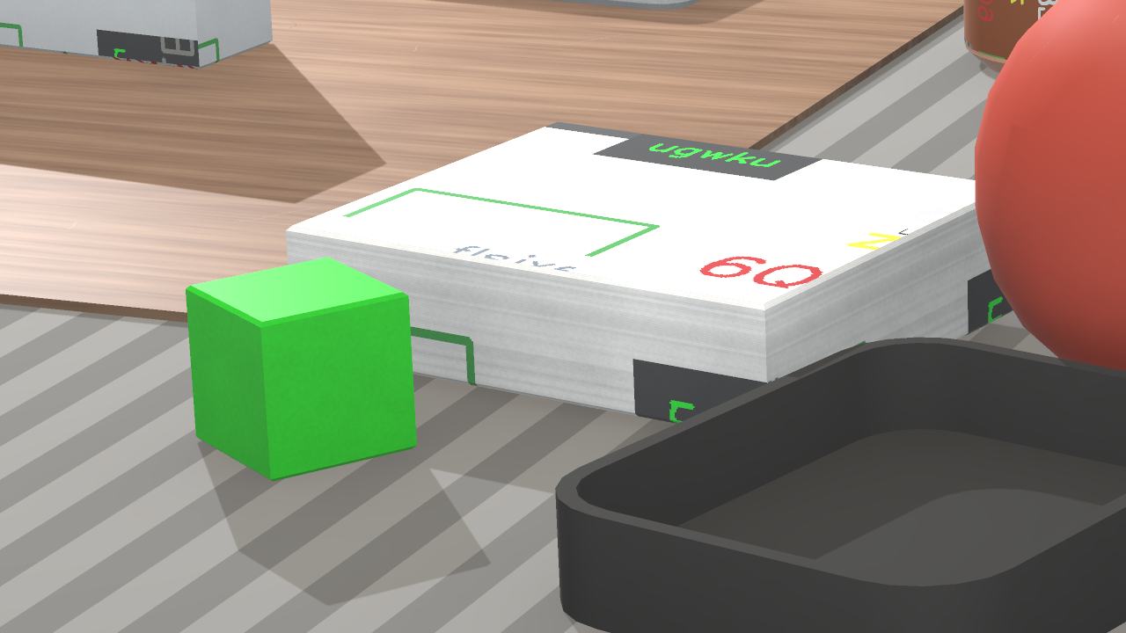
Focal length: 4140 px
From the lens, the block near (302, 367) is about 27 inches away.
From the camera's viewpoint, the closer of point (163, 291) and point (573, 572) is point (573, 572).
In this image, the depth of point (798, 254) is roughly 28 inches.
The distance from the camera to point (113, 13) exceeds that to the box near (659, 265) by 10 inches.
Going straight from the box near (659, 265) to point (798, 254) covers 1 inch.
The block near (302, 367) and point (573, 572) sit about 3 inches from each other.
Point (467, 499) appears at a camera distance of 27 inches.
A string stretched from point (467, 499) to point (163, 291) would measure 5 inches.
